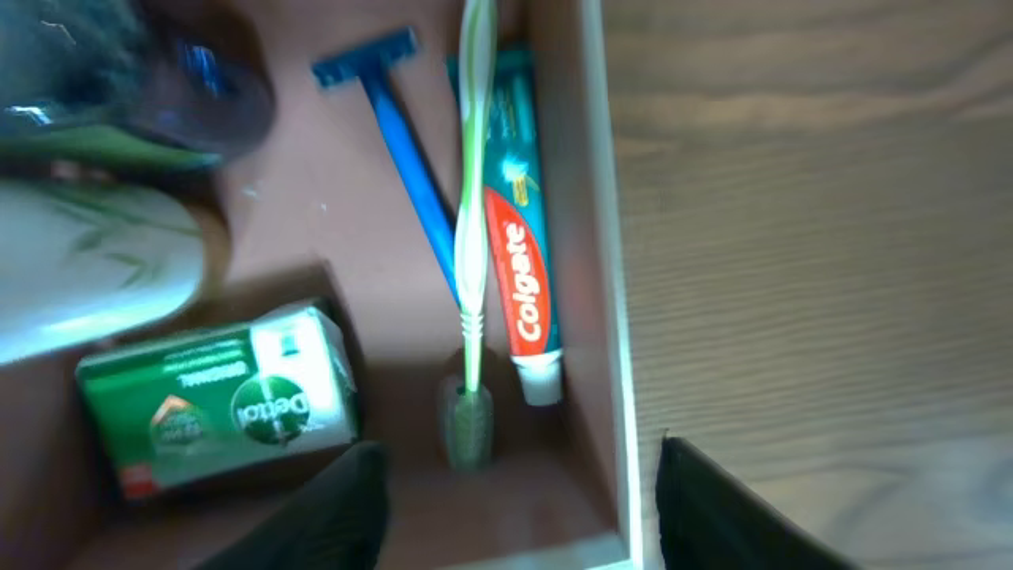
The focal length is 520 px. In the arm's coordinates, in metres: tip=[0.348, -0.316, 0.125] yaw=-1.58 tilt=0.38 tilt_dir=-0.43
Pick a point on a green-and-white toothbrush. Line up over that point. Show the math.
Green-and-white toothbrush: pixel (469, 406)
Spot straight below the gripper: (463, 339)
Offset right in the image: about 0.002 m
Offset up in the image: about -0.028 m
Image right, in the arm's axes = (cos(yaw), sin(yaw)) = (cos(-1.58), sin(-1.58)) = (-0.009, -1.000)
Image up, in the arm's axes = (-sin(yaw), cos(yaw)) = (1.000, -0.009)
Move = offset right * image right + offset up * image up = 0.002 * (-0.009, -1.000) + (-0.028) * (1.000, -0.009) = (-0.028, -0.002) m
Goal = tip + move = (0.348, -0.316) + (-0.028, -0.002) = (0.320, -0.318) m
Distance to move = sqrt((-0.028)^2 + (-0.002)^2) = 0.028 m
Lined up before moving (within 0.02 m)? 0.028 >= 0.02, so no
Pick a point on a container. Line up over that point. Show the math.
Container: pixel (540, 513)
Spot straight below the gripper: (463, 339)
Offset right in the image: about 0.023 m
Offset up in the image: about -0.053 m
Image right, in the arm's axes = (cos(yaw), sin(yaw)) = (cos(-1.58), sin(-1.58)) = (-0.009, -1.000)
Image up, in the arm's axes = (-sin(yaw), cos(yaw)) = (1.000, -0.009)
Move = offset right * image right + offset up * image up = 0.023 * (-0.009, -1.000) + (-0.053) * (1.000, -0.009) = (-0.053, -0.023) m
Goal = tip + move = (0.348, -0.316) + (-0.053, -0.023) = (0.295, -0.339) m
Distance to move = sqrt((-0.053)^2 + (-0.023)^2) = 0.058 m
Lined up before moving (within 0.02 m)? 0.058 >= 0.02, so no
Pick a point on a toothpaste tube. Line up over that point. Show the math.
Toothpaste tube: pixel (512, 176)
Spot straight below the gripper: (463, 339)
Offset right in the image: about 0.018 m
Offset up in the image: about 0.064 m
Image right, in the arm's axes = (cos(yaw), sin(yaw)) = (cos(-1.58), sin(-1.58)) = (-0.009, -1.000)
Image up, in the arm's axes = (-sin(yaw), cos(yaw)) = (1.000, -0.009)
Move = offset right * image right + offset up * image up = 0.018 * (-0.009, -1.000) + 0.064 * (1.000, -0.009) = (0.064, -0.019) m
Goal = tip + move = (0.348, -0.316) + (0.064, -0.019) = (0.412, -0.335) m
Distance to move = sqrt(0.064^2 + (-0.019)^2) = 0.067 m
Lined up before moving (within 0.02 m)? 0.067 >= 0.02, so no
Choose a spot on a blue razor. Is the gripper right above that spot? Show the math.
Blue razor: pixel (364, 64)
Spot straight below the gripper: (463, 339)
Offset right in the image: about -0.037 m
Offset up in the image: about 0.108 m
Image right, in the arm's axes = (cos(yaw), sin(yaw)) = (cos(-1.58), sin(-1.58)) = (-0.009, -1.000)
Image up, in the arm's axes = (-sin(yaw), cos(yaw)) = (1.000, -0.009)
Move = offset right * image right + offset up * image up = -0.037 * (-0.009, -1.000) + 0.108 * (1.000, -0.009) = (0.108, 0.036) m
Goal = tip + move = (0.348, -0.316) + (0.108, 0.036) = (0.456, -0.280) m
Distance to move = sqrt(0.108^2 + 0.036^2) = 0.114 m
Lined up (within 0.02 m)? 0.114 >= 0.02, so no
